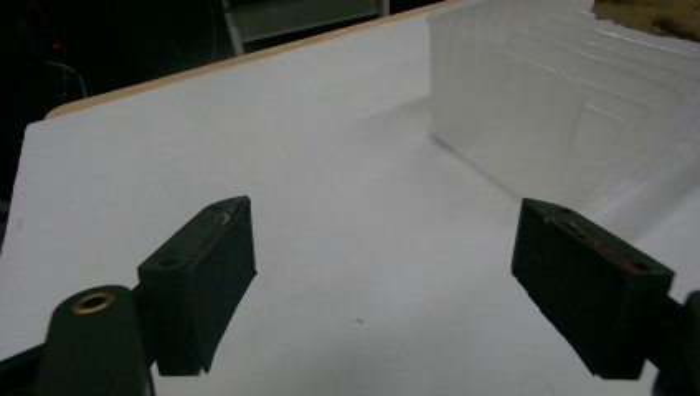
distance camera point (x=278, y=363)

approximately 17.4 cm

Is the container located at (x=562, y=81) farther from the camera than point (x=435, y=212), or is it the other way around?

point (x=435, y=212)

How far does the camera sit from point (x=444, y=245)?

approximately 21.9 cm

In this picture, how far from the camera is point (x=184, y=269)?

approximately 6.5 cm

